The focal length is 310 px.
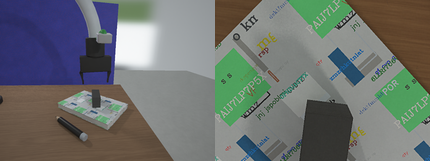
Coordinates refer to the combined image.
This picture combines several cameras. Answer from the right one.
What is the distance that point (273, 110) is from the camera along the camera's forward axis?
9.22 inches

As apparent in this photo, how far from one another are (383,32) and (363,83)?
45 millimetres

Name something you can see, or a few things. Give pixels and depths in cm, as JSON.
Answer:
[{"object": "book", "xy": [333, 65], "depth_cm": 23.1}]

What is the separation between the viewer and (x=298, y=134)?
0.778ft

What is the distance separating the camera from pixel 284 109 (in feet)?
0.769

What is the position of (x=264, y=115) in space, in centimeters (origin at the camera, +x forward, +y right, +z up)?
(23.5, -4.4, -2.6)

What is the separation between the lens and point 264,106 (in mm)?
234

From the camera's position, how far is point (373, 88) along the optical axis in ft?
0.765

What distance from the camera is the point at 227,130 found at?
236mm

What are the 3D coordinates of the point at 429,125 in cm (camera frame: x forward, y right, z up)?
(23.8, 8.0, -3.3)

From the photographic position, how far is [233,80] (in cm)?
23.1

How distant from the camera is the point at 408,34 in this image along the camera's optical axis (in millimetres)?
248
